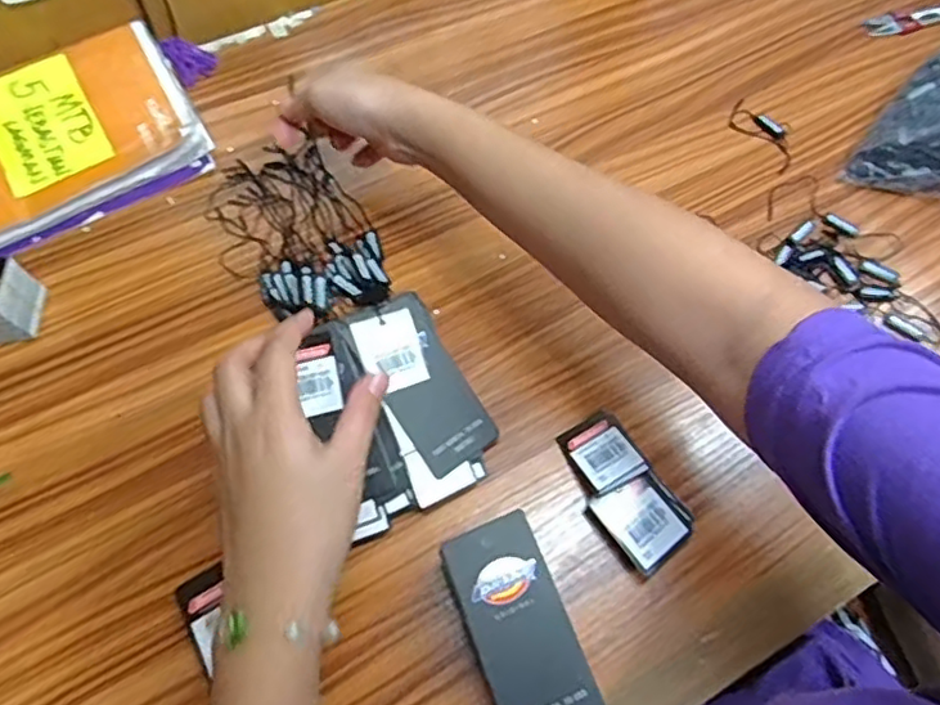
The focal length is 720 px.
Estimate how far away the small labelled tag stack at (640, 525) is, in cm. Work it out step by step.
Edges: (590, 498), (652, 574)
Real size ≈ 5.9 cm
Size in pixels = √((652 - 590)² + (574 - 498)²) = 98 px
Distance from the camera = focal length · real size / size in pixels = 720 · 5.9 / 98 = 43.3 cm
